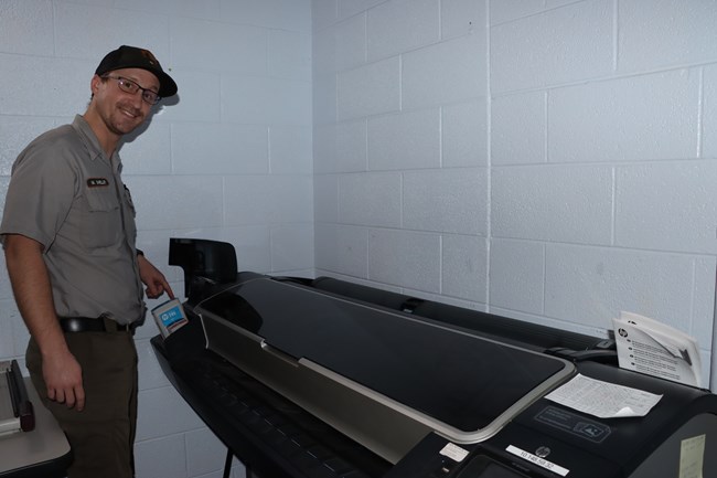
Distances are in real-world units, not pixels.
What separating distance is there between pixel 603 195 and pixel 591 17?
19.1 inches

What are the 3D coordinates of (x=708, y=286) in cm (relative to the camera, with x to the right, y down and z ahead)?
(82, 11, 138)

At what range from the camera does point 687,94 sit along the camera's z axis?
1.39 meters

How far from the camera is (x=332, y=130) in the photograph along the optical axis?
2660 mm

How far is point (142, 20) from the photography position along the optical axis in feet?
7.65

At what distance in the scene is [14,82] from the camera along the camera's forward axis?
83.7 inches

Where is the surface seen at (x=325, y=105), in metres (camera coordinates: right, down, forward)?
(-0.15, -0.62, 2.70)

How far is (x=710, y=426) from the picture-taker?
1067 mm

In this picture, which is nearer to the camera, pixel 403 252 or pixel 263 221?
pixel 403 252

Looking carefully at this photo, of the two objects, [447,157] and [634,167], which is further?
[447,157]

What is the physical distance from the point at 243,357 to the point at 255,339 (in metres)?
0.11

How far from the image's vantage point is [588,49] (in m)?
1.59

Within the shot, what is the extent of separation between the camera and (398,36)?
2.23m

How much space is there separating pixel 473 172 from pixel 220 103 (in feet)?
3.96

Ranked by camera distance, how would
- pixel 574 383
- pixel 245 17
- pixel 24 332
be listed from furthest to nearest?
pixel 245 17, pixel 24 332, pixel 574 383

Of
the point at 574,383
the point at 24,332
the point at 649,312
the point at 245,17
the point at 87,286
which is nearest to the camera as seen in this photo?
the point at 574,383

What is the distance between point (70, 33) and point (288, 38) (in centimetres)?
93

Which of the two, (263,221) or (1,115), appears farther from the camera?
(263,221)

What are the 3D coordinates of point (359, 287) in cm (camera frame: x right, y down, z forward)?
(0, 17, 209)

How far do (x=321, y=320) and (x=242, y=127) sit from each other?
125 centimetres

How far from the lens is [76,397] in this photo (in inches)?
64.5

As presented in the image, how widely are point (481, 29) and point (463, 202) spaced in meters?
0.56

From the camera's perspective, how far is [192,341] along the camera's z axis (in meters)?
2.01
